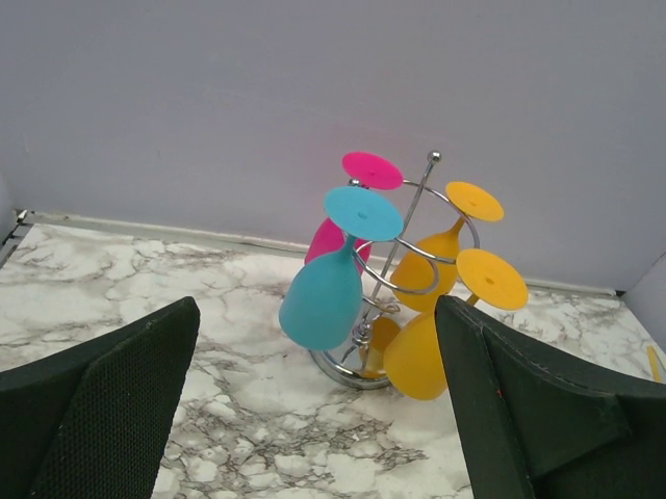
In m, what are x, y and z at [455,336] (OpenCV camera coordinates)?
(0.037, 0.025, 0.127)

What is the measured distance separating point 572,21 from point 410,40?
0.213 meters

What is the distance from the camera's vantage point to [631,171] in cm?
68.9

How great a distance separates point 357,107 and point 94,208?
1.434ft

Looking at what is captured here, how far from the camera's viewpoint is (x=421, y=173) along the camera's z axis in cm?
65.2

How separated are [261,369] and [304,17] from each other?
1.434ft

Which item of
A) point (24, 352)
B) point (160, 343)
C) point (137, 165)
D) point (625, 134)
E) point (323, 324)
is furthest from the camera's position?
point (625, 134)

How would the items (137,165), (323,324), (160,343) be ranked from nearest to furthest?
(160,343)
(323,324)
(137,165)

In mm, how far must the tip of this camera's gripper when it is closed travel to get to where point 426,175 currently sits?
291

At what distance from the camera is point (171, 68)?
0.511 metres

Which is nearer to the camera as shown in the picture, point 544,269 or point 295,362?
point 295,362

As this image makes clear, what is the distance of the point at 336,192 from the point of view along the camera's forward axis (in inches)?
14.80

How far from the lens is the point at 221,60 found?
51.2 cm

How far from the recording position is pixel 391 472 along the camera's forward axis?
1.521 ft

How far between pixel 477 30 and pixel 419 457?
537 mm

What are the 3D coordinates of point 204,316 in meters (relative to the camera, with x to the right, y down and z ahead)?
(-0.180, 0.084, 0.554)

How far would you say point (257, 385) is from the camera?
50.0cm

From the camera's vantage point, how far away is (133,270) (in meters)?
0.578

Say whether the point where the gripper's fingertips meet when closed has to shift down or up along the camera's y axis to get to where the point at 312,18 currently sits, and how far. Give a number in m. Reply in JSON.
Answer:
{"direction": "up", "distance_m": 0.305}

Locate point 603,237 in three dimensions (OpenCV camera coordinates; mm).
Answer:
(521, -34, 790)

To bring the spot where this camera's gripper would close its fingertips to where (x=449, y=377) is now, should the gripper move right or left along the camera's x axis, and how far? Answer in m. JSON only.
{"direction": "right", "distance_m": 0.044}

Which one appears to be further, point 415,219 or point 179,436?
point 415,219

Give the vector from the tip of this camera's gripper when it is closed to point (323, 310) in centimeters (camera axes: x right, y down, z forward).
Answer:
(-0.7, 3.7, 26.1)

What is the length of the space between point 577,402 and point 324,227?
0.472 meters

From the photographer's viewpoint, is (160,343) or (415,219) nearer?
(160,343)

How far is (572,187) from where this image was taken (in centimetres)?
70.2

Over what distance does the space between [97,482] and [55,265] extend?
1.883 ft
